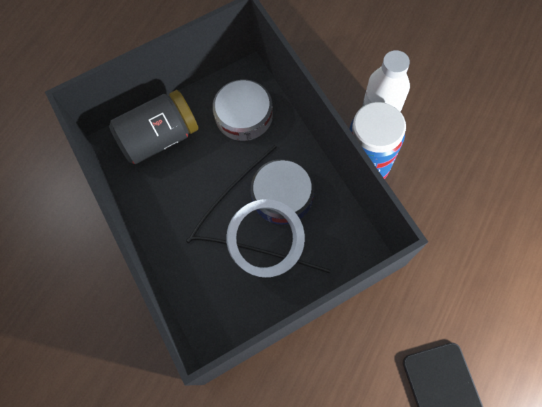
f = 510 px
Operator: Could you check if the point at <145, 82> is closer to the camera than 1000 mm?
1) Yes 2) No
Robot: 1
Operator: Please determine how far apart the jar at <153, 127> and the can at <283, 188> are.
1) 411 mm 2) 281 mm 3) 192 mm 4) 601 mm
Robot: 3
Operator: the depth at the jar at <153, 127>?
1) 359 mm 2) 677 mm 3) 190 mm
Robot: 2
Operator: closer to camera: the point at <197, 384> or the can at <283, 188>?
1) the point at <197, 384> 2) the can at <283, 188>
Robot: 1
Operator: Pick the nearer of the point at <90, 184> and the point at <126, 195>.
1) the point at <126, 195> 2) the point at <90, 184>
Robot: 2
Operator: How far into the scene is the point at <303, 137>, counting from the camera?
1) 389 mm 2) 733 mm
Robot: 2
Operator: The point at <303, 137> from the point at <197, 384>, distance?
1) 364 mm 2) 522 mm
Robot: 1
